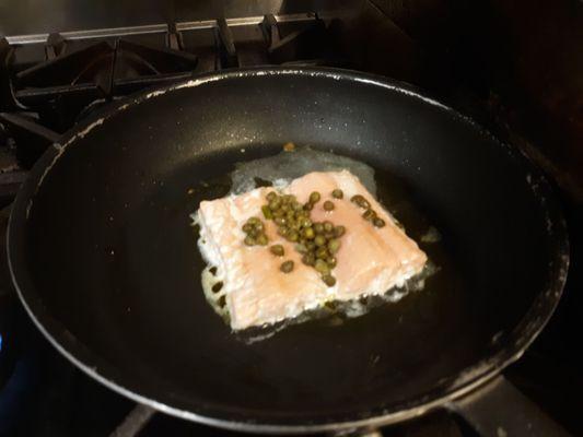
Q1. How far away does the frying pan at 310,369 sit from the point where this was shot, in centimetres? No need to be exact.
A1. 39

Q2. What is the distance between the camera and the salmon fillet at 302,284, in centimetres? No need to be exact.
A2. 42

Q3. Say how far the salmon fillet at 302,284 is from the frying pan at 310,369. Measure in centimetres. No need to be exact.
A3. 5

